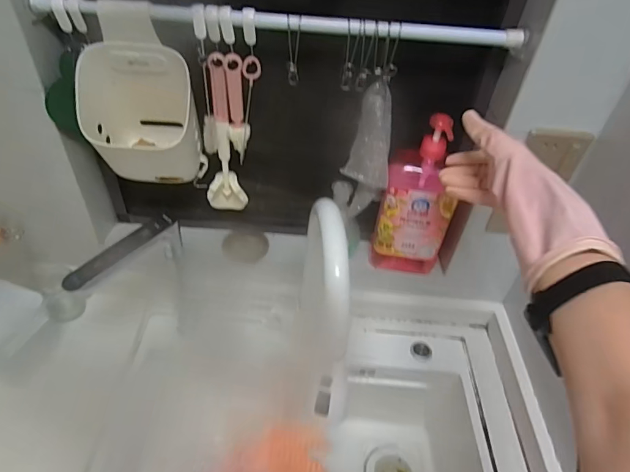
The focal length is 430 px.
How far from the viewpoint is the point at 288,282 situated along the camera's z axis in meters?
0.764

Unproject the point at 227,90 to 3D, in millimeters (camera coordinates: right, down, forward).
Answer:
(-122, -204, 601)

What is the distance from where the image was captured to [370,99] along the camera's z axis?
0.603 meters

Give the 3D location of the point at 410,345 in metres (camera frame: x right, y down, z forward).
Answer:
(0.177, 0.204, 0.794)

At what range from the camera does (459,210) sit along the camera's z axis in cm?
69.2

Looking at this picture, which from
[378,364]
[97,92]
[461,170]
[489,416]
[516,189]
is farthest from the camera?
[378,364]

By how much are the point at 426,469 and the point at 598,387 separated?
2.129ft

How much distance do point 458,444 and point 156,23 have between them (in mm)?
784

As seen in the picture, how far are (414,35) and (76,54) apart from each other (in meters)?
0.444

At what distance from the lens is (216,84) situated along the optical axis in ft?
1.962

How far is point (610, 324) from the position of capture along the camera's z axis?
11.60 inches

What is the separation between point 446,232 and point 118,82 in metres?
0.563

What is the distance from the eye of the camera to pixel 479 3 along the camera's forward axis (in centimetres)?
55.8

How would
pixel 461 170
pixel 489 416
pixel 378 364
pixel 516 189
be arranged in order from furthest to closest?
pixel 378 364 > pixel 489 416 > pixel 461 170 > pixel 516 189

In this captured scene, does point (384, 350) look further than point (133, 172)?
Yes

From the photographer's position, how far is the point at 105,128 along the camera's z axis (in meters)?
0.648

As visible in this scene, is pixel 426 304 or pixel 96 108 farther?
pixel 426 304

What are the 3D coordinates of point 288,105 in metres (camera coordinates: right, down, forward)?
(-0.045, -0.222, 0.730)

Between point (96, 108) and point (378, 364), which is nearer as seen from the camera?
point (96, 108)

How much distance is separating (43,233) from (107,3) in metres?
0.438

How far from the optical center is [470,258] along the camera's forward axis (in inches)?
34.19

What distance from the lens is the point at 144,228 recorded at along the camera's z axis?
0.592 m

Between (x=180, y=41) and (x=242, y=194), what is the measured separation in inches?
9.80
